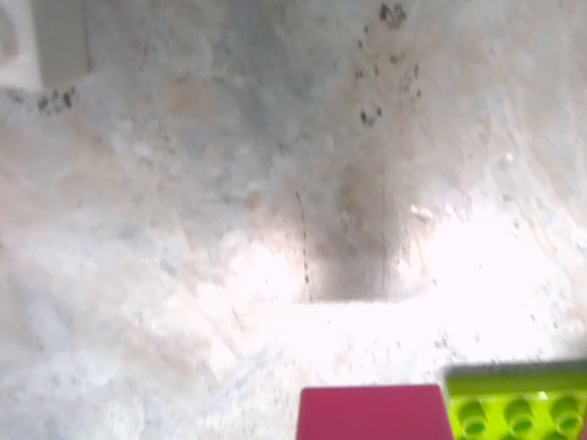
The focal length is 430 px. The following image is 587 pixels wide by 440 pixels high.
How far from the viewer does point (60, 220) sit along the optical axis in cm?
13.3

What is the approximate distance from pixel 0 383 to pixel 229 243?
0.094m

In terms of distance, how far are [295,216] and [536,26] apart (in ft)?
0.257

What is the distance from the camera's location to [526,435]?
0.457 ft

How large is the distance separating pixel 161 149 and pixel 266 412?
0.306 ft

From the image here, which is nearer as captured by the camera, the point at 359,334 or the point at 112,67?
the point at 112,67

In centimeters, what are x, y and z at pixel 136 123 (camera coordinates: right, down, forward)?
(-3.9, -2.3, 11.9)

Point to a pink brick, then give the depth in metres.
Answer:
(371, 425), 0.097 metres

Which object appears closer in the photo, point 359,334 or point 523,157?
point 523,157

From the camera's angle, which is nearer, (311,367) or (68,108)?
(68,108)

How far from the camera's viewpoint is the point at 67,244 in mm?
136

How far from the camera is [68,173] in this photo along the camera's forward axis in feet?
0.416

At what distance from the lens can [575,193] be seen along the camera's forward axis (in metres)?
0.112

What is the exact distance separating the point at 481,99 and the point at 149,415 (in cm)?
14.8

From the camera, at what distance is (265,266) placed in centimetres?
13.3

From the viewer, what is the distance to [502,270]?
125 millimetres

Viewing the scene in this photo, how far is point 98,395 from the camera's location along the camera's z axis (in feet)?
0.525

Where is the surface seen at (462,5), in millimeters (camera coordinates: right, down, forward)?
(40, -48, 97)
